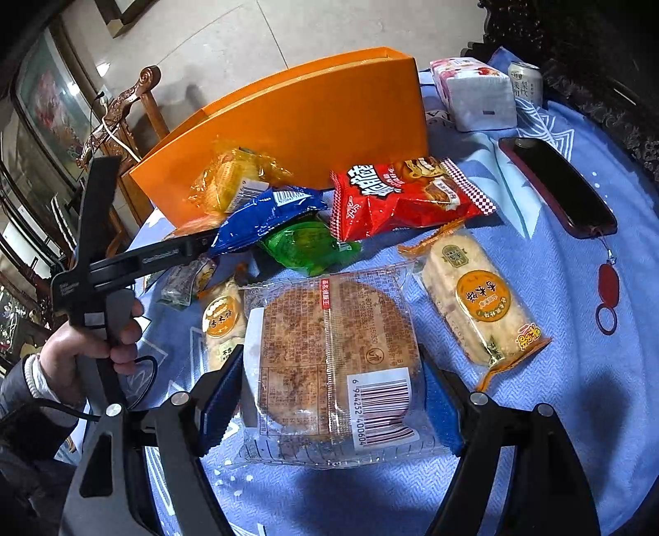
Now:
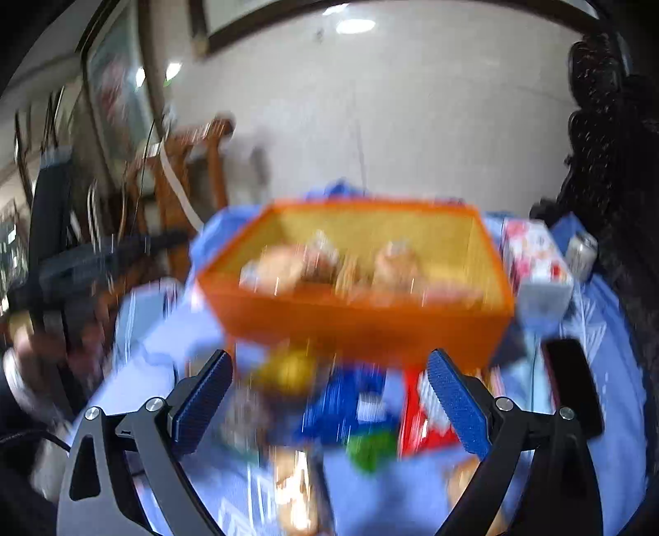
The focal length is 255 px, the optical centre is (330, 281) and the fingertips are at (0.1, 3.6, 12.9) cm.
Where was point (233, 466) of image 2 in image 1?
[175, 315]
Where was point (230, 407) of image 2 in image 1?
[170, 271]
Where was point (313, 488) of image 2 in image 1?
[241, 308]
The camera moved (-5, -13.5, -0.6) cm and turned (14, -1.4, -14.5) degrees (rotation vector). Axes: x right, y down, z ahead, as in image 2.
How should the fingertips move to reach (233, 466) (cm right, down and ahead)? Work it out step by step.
In image 1: (175, 315)
Lens distortion: too large to triangulate
Estimated depth ≈ 20.2 cm
Right of the camera ≈ -10.3 cm
Down from the camera ≈ 19.7 cm
From the fingertips = (right, down, depth) - fingertips = (-10.3, 19.7, 20.2) - (0.1, 3.6, 12.9) = (-10.4, 16.1, 7.3) cm
Between the fingers? no
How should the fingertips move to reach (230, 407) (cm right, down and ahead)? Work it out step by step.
In image 1: (170, 271)
Lens distortion: too large to triangulate
Estimated depth ≈ 24.5 cm
Right of the camera ≈ -11.3 cm
Down from the camera ≈ 14.3 cm
From the fingertips = (right, down, depth) - fingertips = (-11.3, 14.3, 24.5) - (0.1, 3.6, 12.9) = (-11.4, 10.7, 11.6) cm
Between the fingers? no
